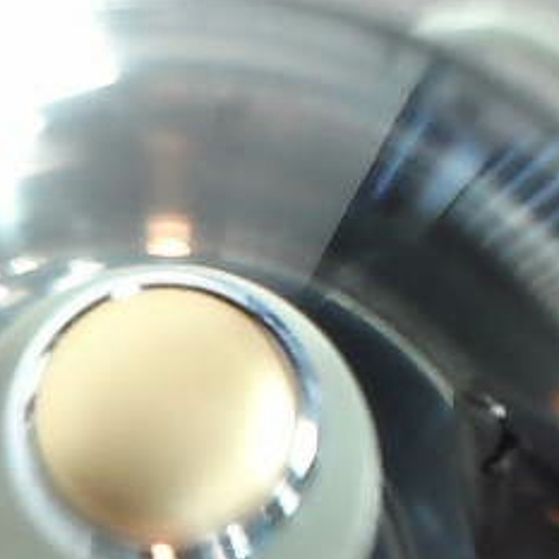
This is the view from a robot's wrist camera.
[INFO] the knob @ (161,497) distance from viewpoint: 15 centimetres
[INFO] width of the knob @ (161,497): 4 centimetres
